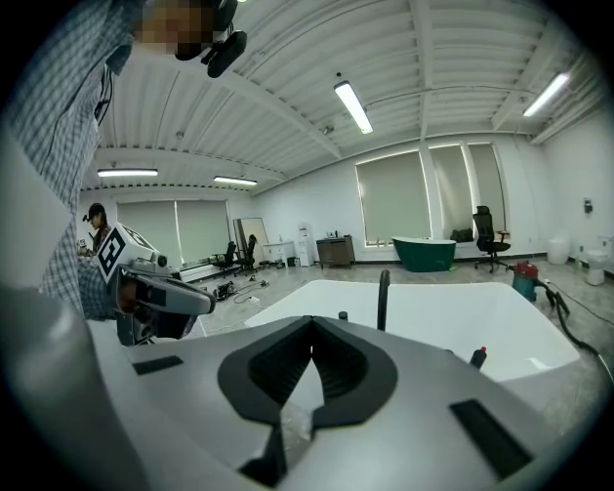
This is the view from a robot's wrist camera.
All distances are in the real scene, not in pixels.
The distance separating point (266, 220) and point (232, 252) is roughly 174.7 cm.
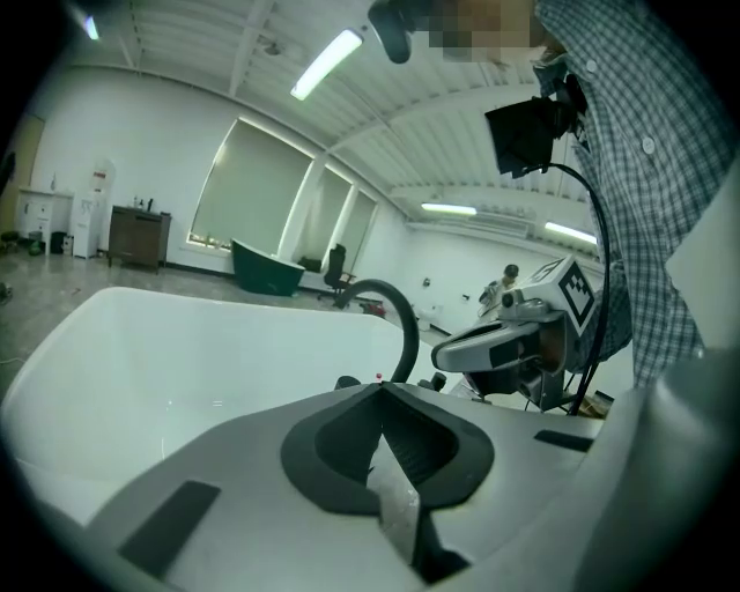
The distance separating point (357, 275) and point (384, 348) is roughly 354.0 cm.
